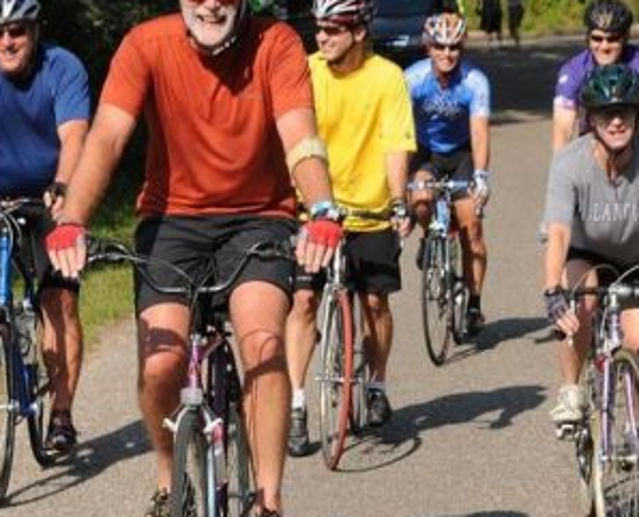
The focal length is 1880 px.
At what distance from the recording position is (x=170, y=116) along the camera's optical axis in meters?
6.33

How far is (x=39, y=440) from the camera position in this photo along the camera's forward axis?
9160 mm

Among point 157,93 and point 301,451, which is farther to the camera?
point 301,451

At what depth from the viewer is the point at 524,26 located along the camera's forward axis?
57218mm

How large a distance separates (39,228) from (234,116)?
9.87 feet

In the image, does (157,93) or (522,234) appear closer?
(157,93)

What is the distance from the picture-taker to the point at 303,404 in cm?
937

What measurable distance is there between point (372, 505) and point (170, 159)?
238cm

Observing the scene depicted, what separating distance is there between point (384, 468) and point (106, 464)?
1353 millimetres

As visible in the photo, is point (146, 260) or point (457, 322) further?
point (457, 322)

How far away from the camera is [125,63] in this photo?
6.25m

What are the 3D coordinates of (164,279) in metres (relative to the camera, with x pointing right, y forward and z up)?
(-0.51, 6.23, -0.07)

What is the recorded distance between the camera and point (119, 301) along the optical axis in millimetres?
14239

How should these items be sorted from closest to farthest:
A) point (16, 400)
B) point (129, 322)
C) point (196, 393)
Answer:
point (196, 393), point (16, 400), point (129, 322)

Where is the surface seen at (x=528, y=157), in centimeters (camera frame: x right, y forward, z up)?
(260, 2335, 125)

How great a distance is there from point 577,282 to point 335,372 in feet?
6.36

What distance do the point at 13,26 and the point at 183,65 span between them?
263cm

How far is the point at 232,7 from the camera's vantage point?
6.17 metres

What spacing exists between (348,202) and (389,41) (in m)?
17.5

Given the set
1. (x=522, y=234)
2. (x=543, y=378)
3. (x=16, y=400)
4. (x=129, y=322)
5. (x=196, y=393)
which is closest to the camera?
(x=196, y=393)

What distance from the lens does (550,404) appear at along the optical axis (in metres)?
10.3

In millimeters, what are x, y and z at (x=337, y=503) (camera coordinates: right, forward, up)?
(81, 8306, -1067)

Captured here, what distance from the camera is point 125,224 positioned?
724 inches
